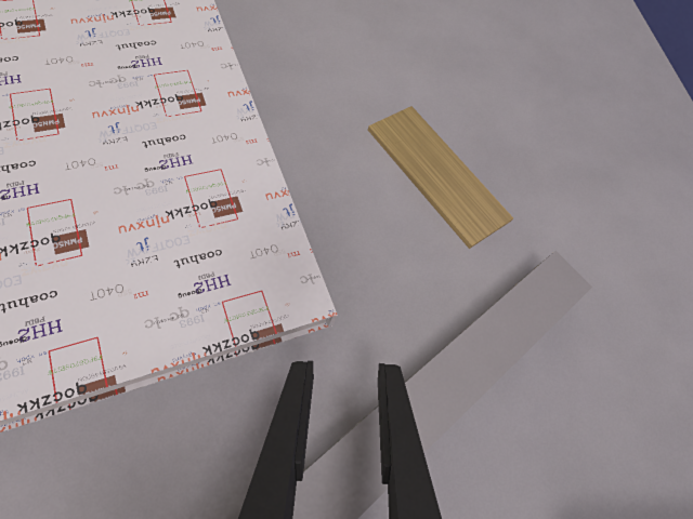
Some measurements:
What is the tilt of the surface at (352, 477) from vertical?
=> approx. 90°
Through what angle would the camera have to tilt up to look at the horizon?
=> approx. 62°
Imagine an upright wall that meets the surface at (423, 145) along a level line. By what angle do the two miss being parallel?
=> approx. 90°
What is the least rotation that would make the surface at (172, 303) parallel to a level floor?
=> approx. 0°
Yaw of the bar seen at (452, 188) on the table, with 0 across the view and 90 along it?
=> approx. 54°
